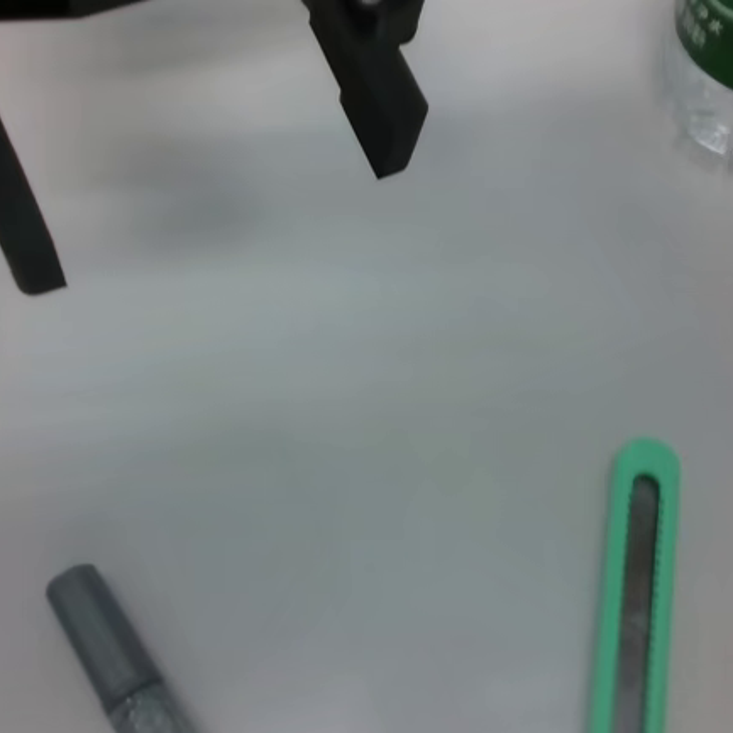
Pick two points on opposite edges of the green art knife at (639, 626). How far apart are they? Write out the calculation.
Actual span ~ 1.6 cm
Endpoints: (594, 624), (670, 629)
Span in the image = sqrt((670 - 594)**2 + (629 - 624)**2) = 76 px
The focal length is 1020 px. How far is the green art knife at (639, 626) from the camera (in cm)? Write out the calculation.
Distance = focal length * actual span / span in the image = 1020 * 1.6 / 76 = 21.5 cm
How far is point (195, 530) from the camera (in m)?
0.243
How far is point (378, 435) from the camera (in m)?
0.252
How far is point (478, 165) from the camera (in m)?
0.287
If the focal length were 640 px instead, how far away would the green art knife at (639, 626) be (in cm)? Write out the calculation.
Distance = focal length * actual span / span in the image = 640 * 1.6 / 76 = 13.5 cm
